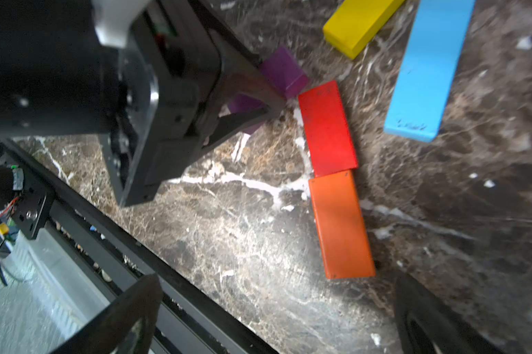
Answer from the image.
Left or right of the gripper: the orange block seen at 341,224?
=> right
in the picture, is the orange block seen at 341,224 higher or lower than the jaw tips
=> higher
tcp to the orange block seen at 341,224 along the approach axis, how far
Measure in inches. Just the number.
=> 2.0
